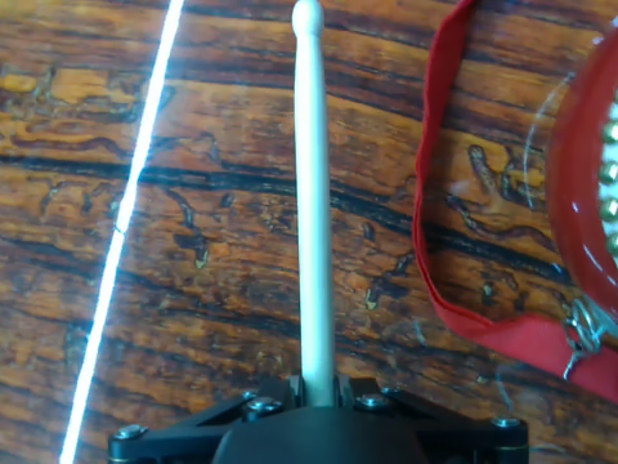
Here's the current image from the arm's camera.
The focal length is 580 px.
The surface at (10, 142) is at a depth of 15 inches.
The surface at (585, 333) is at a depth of 10 inches.
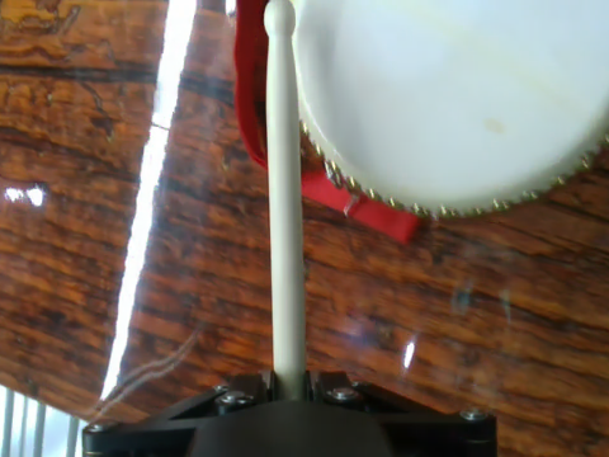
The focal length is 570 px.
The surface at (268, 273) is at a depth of 17 inches.
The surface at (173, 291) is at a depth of 19 inches.
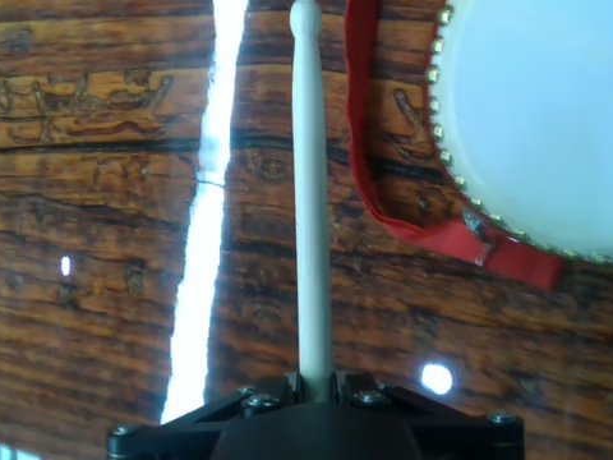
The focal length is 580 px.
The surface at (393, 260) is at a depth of 16 inches.
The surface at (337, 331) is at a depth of 17 inches.
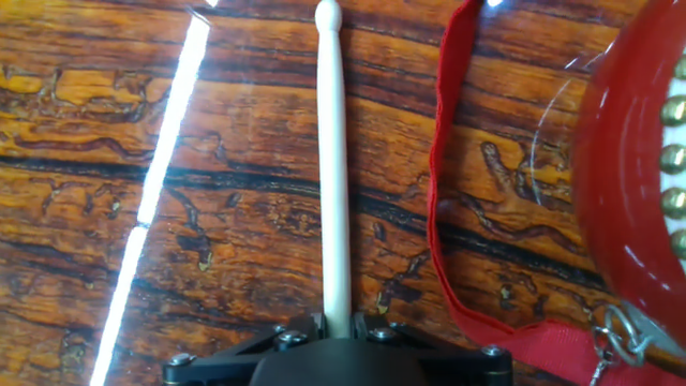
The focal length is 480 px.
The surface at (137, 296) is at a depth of 11 inches.
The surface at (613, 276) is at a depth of 7 inches.
